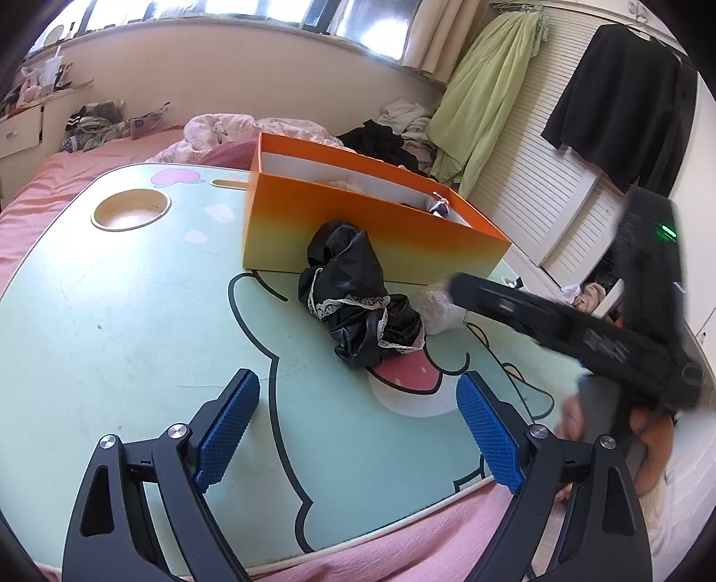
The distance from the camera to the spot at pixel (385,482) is 112 millimetres.
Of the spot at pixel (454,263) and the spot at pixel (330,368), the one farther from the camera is the spot at pixel (454,263).
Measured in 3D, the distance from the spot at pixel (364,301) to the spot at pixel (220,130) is 688 millimetres.
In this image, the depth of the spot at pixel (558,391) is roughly 233 millimetres.
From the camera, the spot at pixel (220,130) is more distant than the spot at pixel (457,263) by 271 millimetres.
